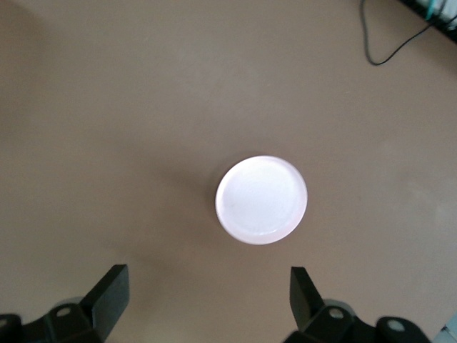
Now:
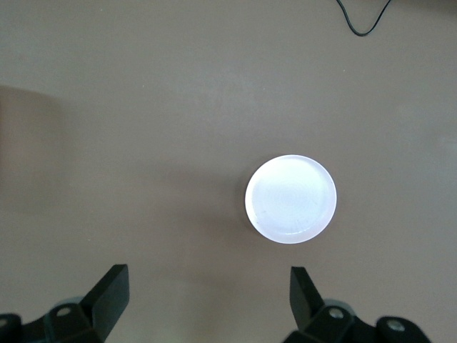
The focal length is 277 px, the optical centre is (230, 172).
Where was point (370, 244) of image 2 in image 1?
[320, 261]
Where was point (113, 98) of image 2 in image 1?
[107, 41]
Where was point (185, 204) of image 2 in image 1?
[155, 177]
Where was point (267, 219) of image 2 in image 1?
[233, 214]
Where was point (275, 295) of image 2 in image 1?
[219, 288]
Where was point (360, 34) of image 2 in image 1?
[373, 62]
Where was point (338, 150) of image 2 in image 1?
[320, 166]
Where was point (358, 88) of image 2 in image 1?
[355, 113]
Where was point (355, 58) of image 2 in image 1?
[361, 83]
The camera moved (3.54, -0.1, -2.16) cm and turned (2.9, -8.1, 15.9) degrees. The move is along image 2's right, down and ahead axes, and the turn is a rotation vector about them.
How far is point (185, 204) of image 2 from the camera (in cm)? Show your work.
Match in image 1: (155, 177)
Lens distortion: small
With the camera's turn undone = (155, 177) rotated by (-2.9, 8.1, -15.9) degrees = (201, 205)
Parallax in x = 201 − 185 = 16 px
Pixels from centre = 201 − 230 = -29 px
Depth = (focal length × move right − pixels from centre × move ahead) ÷ parallax = (277 × 3.54 − (-29) × (-2.16)) ÷ 16 = (980.58 − 62.64) ÷ 16 = 917.94 ÷ 16 = 57.4 cm
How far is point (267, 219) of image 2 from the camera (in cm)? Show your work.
Match in image 1: (233, 214)
Lens distortion: small
With the camera's turn undone = (233, 214) rotated by (-2.9, 8.1, -15.9) degrees = (286, 221)
Parallax in x = 286 − 267 = 19 px
Pixels from centre = 286 − 230 = 56 px
Depth = (focal length × move right − pixels from centre × move ahead) ÷ parallax = (277 × 3.54 − 56 × (-2.16)) ÷ 19 = (980.58 − (-120.96)) ÷ 19 = 1101.54 ÷ 19 = 58.0 cm
